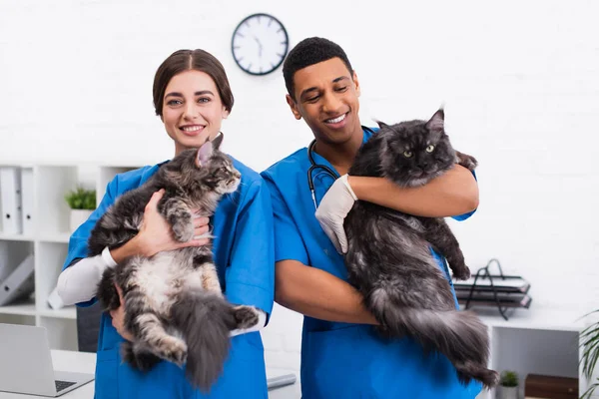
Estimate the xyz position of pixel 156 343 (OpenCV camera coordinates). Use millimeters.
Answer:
(-315, 317, 1257)

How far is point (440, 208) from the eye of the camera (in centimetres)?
145

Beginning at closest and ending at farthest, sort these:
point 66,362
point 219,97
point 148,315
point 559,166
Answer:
1. point 148,315
2. point 219,97
3. point 66,362
4. point 559,166

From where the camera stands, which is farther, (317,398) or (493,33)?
(493,33)

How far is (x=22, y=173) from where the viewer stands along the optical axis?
3.73m

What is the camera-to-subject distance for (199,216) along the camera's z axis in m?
1.50

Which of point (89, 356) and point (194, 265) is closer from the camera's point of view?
point (194, 265)

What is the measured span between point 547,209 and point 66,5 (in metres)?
3.49

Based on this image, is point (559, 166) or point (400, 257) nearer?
point (400, 257)

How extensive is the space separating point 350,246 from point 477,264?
197 centimetres

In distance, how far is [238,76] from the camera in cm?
371

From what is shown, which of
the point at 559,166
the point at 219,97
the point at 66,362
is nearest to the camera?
the point at 219,97

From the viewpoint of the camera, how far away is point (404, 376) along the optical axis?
4.79 ft

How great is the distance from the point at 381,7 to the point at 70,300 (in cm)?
255

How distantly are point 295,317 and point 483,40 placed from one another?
2.00 metres

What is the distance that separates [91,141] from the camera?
410 cm

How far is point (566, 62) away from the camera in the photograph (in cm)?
302

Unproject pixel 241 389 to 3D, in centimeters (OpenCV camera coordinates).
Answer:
(-15, 48, 143)

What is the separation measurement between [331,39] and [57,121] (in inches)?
83.5

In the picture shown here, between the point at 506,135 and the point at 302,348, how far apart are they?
2031 mm

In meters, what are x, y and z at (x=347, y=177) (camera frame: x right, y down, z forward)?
(0.12, -0.06, 1.47)

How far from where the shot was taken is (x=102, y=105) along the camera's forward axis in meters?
4.05

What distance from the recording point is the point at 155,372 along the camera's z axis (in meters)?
1.40
